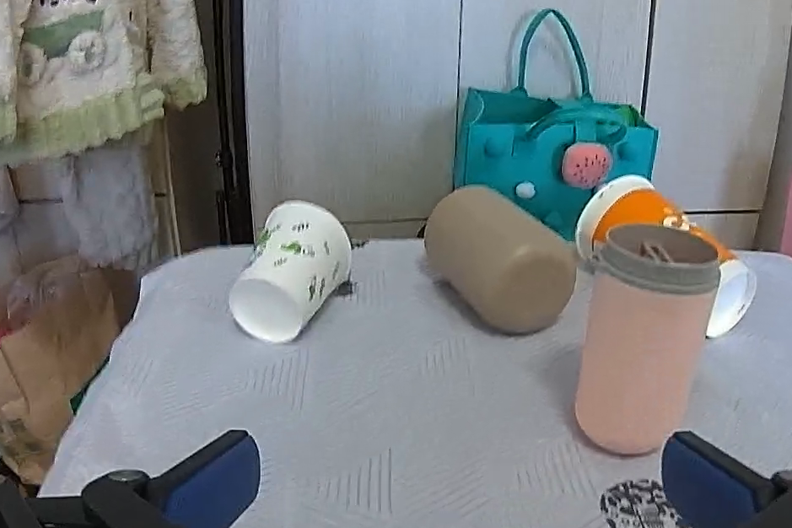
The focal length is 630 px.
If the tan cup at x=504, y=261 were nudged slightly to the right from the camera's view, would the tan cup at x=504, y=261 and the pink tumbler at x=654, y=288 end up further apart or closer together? closer together
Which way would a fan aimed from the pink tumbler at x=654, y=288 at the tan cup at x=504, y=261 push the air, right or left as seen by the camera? left
